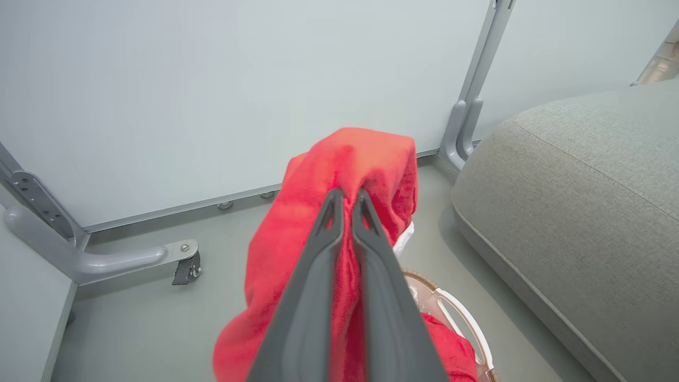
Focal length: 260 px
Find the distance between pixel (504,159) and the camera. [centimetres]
Around 44.8 centimetres.
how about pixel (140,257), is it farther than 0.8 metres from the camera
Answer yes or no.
No.
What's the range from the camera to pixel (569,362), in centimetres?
44.5 centimetres from the camera.
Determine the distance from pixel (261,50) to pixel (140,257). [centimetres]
Around 43.8 centimetres, point to point.
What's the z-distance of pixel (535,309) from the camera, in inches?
Around 18.2 inches.
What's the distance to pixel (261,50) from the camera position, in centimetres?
I'd say 45.0 centimetres.
